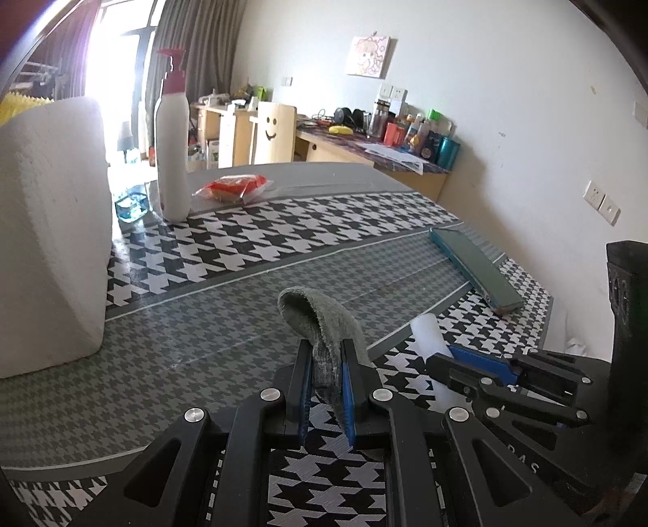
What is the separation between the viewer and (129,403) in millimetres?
101

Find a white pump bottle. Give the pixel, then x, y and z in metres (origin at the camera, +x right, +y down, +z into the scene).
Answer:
[173,142], at (-0.147, -0.137, 0.182)

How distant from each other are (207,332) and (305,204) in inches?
8.91

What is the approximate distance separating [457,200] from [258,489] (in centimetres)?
121.0

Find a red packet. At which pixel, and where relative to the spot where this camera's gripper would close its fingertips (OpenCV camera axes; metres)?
(233, 187), offset (-0.115, -0.154, 0.151)

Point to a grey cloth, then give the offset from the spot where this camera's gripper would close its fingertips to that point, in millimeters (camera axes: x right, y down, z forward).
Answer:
(324, 320), offset (0, -17, -12)

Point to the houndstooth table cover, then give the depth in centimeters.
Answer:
(283, 243), 24.9 centimeters

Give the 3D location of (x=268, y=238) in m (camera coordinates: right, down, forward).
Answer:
(-0.058, -0.046, 0.250)

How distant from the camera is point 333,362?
0.373ft

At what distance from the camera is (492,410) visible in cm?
8.3

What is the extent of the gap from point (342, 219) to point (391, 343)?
0.601 feet

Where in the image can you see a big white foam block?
(48,226)

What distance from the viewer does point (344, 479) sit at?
0.103 metres

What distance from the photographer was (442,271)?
27.1 cm

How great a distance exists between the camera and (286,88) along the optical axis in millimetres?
1625

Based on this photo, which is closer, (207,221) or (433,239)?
(207,221)

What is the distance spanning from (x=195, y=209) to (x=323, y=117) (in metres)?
1.309

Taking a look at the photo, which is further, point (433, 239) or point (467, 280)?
point (433, 239)

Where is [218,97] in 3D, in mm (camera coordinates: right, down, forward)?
(-1102, -1931, 1888)

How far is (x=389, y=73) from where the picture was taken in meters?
0.961

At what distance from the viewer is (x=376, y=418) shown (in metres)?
0.074

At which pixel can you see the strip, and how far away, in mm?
(425, 334), 170 mm

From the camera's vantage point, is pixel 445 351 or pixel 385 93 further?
pixel 385 93
